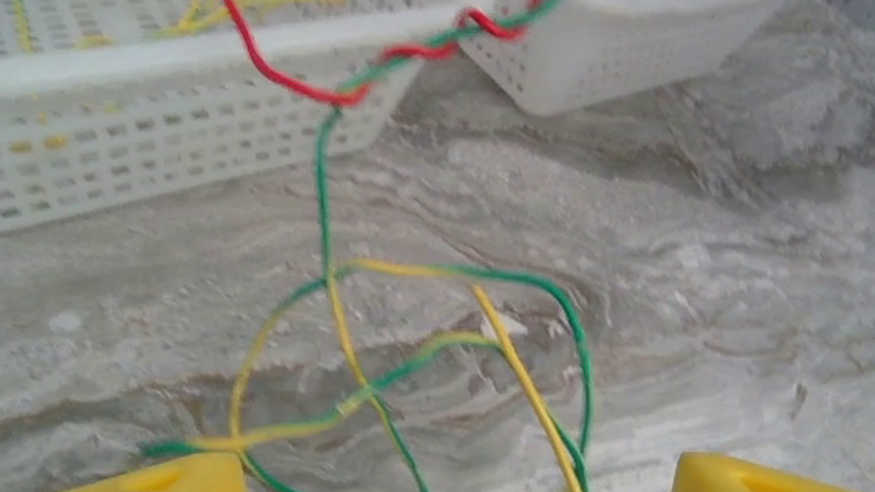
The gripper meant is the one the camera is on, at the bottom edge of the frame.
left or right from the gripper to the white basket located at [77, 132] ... Left.
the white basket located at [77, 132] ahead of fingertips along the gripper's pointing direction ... 0.155m.
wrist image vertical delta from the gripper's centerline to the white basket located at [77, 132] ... 0.009m up.
